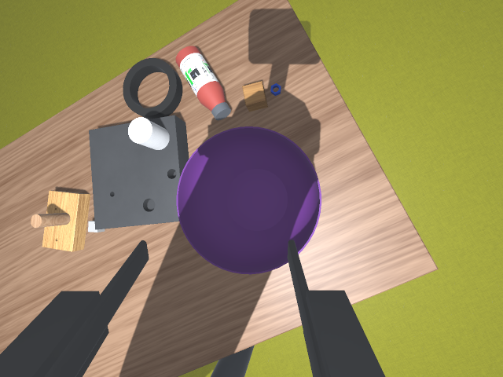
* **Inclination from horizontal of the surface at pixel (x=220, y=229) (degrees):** 48°
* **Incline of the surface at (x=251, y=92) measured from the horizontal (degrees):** 0°
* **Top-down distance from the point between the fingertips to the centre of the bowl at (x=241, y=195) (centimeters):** 4.0 cm
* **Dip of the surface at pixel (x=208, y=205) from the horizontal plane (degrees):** 50°
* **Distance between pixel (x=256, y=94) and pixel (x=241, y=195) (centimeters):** 16.4 cm
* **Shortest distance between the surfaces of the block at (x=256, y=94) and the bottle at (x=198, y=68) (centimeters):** 2.7 cm
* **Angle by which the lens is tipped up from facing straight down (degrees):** 11°
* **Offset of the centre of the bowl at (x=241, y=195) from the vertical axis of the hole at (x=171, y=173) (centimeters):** 13.9 cm
